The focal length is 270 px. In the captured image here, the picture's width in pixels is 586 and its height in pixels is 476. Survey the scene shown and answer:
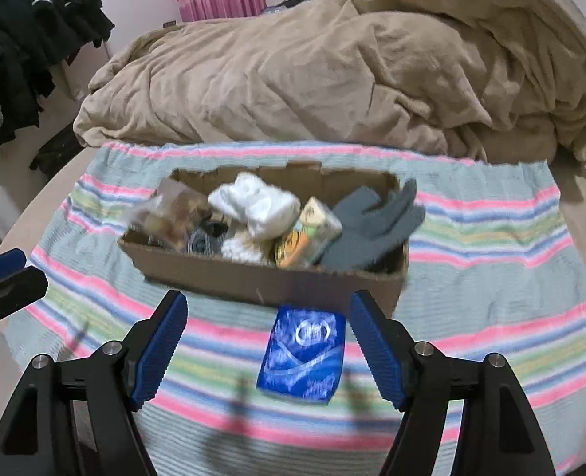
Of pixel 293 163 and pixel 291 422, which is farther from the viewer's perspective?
pixel 293 163

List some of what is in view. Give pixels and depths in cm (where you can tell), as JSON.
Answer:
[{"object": "small printed carton", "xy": [310, 227], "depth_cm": 22.1}, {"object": "blue tissue pack", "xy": [303, 358], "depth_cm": 19.2}, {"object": "striped blanket", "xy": [493, 232], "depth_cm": 27.5}, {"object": "bunched tan duvet", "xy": [339, 62], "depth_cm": 31.8}, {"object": "shallow cardboard box", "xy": [253, 273], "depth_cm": 19.7}, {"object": "clear plastic bag", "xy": [172, 211]}]

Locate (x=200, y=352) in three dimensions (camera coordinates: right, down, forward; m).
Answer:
(-0.079, 0.102, 0.216)

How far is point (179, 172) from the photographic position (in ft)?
1.001

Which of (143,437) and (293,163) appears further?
(293,163)

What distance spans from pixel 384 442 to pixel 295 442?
0.223ft

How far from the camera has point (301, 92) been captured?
35.3cm

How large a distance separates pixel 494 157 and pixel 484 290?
253mm

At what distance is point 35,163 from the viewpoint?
1.088 metres

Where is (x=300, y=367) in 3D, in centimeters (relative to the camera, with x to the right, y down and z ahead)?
(0.7, 9.6, 18.7)

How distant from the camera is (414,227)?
18.1cm

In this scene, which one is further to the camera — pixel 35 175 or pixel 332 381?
pixel 35 175

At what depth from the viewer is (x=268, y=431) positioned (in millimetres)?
171

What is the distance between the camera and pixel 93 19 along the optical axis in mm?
872

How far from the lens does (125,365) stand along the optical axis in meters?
0.063

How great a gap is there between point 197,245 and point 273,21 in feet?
1.843

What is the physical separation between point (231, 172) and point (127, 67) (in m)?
0.561

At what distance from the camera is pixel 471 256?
0.871 feet
